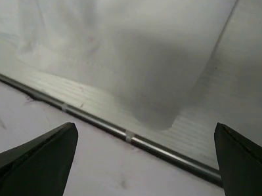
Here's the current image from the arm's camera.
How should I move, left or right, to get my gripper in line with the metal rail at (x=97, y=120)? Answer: left
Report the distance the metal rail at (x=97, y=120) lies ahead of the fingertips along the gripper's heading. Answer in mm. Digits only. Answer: 41
